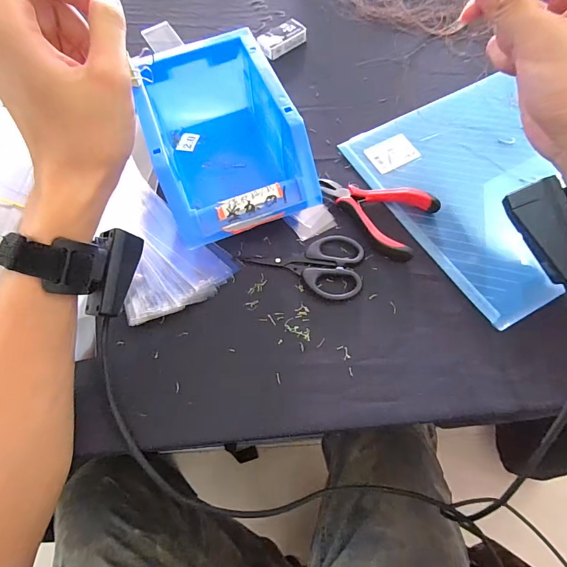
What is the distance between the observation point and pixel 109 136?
22.6cm

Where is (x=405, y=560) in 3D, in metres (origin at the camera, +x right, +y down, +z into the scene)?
(0.134, 0.303, 0.399)

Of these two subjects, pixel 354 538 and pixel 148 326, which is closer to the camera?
pixel 148 326

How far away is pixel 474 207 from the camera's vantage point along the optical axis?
347 millimetres

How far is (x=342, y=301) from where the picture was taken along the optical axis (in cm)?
30.9

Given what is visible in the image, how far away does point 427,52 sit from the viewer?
0.45 m

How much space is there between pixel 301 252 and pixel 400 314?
10.0cm

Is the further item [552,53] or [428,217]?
[428,217]

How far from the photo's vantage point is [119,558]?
1.383ft

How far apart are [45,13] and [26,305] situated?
18.4 centimetres

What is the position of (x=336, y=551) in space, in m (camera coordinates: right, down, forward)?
(0.063, 0.319, 0.433)

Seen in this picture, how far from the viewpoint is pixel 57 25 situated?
23.6 centimetres

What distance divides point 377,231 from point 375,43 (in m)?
0.30

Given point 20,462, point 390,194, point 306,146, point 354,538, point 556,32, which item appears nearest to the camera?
point 556,32

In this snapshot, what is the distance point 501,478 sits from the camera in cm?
93.6

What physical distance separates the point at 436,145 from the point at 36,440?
42.9 cm

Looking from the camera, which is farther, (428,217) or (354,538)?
(354,538)

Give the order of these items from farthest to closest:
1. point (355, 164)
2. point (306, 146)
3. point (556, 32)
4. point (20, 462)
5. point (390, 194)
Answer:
point (355, 164)
point (390, 194)
point (306, 146)
point (20, 462)
point (556, 32)

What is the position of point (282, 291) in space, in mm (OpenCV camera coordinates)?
(0, 7, 317)

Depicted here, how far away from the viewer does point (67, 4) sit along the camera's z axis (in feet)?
0.77

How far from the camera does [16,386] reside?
0.740 ft

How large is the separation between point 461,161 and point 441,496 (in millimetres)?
390

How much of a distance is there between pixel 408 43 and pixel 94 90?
414 millimetres
